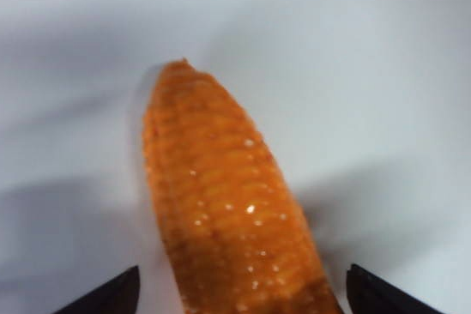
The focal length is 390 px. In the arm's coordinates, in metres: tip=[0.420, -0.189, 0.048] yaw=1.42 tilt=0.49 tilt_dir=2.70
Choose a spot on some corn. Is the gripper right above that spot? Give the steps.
Corn: pixel (238, 252)
Spot straight below the gripper: (243, 279)
Error right in the image ~ -0.004 m
Error up in the image ~ 0.009 m
Image right, in the arm's axes = (cos(yaw), sin(yaw)) = (cos(1.42), sin(1.42)) = (0.150, 0.989)
Image up, in the arm's axes = (-sin(yaw), cos(yaw)) = (-0.989, 0.150)
Move = error right * image right + error up * image up = -0.004 * (0.150, 0.989) + 0.009 * (-0.989, 0.150) = (-0.010, -0.003) m
New position = tip + move = (0.420, -0.189) + (-0.010, -0.003) = (0.410, -0.192) m
Length of the move = sqrt((-0.010)**2 + (-0.003)**2) = 0.010 m
Lined up (within 0.02 m)? 0.010 < 0.02, so yes
